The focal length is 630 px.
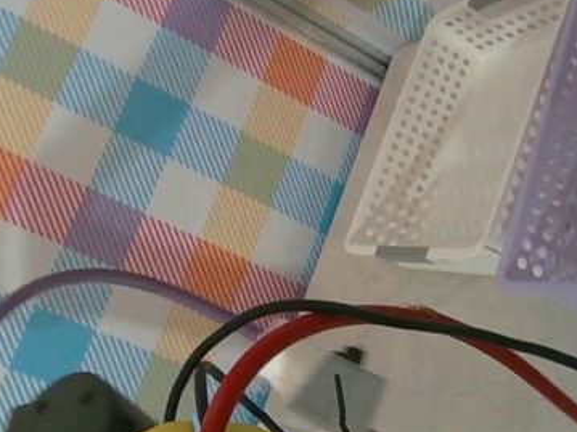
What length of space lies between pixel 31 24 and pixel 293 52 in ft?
1.308

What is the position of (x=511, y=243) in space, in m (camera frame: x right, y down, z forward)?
(0.163, 0.020, 0.495)

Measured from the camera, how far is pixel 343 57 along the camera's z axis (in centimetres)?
103.4

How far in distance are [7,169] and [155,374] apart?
345 mm

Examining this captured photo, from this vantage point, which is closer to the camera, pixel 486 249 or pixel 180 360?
pixel 486 249

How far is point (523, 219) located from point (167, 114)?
1.801 ft

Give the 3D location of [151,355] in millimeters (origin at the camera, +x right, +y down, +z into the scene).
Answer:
(-190, 195, 860)

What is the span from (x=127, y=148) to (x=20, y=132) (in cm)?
14.7

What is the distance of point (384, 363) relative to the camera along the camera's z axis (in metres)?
0.696

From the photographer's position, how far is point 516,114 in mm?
685

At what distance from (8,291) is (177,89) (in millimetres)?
371

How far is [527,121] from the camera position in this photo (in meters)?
0.540

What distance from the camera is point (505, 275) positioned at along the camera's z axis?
1.598 ft

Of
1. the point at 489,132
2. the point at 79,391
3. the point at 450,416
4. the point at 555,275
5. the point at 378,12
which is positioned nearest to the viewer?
the point at 79,391

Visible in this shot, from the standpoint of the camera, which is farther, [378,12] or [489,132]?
[378,12]

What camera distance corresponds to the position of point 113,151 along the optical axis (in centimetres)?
85.7

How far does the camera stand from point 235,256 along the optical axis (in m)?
0.930

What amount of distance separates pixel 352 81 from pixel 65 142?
476 mm

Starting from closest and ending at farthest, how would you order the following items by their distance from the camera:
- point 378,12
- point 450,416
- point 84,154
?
point 450,416 < point 84,154 < point 378,12

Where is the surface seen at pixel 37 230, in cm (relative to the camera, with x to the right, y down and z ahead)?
(-33.2, 1.9, 80.2)

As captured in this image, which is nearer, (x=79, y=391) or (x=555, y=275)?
(x=79, y=391)

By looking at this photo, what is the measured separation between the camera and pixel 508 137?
0.679 m

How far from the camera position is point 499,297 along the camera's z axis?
0.601 metres
